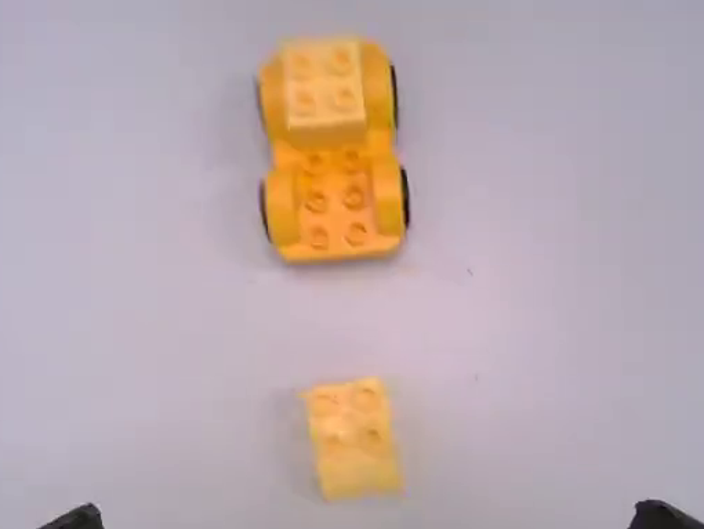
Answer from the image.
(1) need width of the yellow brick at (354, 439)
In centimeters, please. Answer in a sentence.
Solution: The true width of the yellow brick at (354, 439) is 3 cm.
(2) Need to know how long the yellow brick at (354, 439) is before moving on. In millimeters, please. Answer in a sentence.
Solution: The maximum extent of the yellow brick at (354, 439) is roughly 46 mm.
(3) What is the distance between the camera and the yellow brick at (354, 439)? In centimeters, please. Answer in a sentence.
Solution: The yellow brick at (354, 439) sits 21 cm from the camera.
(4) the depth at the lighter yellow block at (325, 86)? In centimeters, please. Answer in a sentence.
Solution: In this image, the depth of the lighter yellow block at (325, 86) is roughly 22 cm.
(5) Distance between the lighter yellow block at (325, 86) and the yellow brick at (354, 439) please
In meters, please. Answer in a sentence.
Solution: The estimated distance from the yellow brick at (354, 439) to the lighter yellow block at (325, 86) is 0.14 m.
